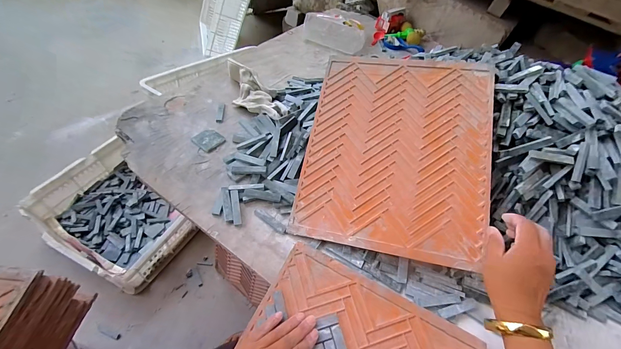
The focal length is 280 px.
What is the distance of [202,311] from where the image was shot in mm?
777

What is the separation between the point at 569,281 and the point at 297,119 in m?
0.512

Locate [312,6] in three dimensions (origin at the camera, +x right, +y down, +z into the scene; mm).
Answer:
(9, -668, 1113)

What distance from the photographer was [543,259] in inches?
12.19

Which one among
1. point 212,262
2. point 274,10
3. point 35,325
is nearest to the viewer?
point 35,325

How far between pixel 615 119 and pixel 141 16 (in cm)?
176.0

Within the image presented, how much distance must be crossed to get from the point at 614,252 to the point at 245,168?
1.935 ft

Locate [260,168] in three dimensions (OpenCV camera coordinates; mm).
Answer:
(-91, -11, 509)

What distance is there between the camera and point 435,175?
443mm

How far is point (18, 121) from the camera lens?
792 millimetres

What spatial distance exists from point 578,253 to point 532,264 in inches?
8.44

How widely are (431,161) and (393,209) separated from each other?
10.1 cm

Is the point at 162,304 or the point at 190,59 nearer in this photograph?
the point at 162,304

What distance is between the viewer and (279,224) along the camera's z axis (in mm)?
469

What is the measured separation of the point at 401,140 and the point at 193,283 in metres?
0.693

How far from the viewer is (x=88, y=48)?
1150 millimetres

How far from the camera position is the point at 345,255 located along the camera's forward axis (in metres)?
0.445

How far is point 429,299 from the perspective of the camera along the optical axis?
0.412 m

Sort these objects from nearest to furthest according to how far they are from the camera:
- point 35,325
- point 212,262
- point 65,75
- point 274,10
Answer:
point 35,325 < point 212,262 < point 65,75 < point 274,10

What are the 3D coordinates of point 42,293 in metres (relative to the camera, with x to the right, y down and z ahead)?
(-0.347, 0.155, 0.364)

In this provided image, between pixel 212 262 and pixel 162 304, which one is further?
pixel 212 262

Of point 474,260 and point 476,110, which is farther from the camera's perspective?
point 476,110

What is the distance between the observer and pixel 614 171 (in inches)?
16.15
